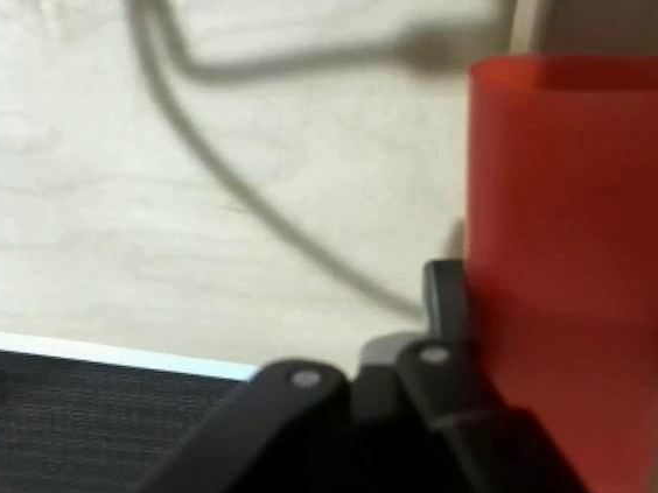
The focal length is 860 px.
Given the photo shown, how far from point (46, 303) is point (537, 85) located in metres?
0.18

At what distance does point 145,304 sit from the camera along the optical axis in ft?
0.88

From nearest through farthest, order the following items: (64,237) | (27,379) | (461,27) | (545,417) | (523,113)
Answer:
(523,113) < (545,417) < (461,27) < (64,237) < (27,379)

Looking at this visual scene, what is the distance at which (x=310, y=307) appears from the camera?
264 mm

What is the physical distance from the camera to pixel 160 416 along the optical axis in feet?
3.92

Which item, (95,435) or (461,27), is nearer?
(461,27)

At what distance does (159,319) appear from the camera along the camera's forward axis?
270 mm

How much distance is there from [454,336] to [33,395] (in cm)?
114.4

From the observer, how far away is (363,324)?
265 mm

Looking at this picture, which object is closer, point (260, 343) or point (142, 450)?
point (260, 343)

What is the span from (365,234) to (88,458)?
108.5 cm

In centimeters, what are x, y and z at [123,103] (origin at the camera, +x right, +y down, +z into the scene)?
(-5.5, -3.9, 23.7)

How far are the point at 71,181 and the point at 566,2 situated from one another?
0.16 m

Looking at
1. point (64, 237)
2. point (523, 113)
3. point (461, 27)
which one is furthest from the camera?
point (64, 237)

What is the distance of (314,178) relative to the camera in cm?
24.3

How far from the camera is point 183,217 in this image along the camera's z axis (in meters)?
0.25

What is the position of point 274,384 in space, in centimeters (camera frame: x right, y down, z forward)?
(-0.7, 1.9, 11.9)

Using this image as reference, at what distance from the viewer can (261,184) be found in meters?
0.24

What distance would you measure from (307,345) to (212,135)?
2.90 inches

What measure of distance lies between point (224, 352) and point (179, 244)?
0.131ft

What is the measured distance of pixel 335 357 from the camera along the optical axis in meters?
0.27

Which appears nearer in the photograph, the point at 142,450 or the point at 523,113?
the point at 523,113

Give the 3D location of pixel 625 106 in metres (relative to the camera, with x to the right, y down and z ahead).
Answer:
(0.046, -0.022, 0.129)
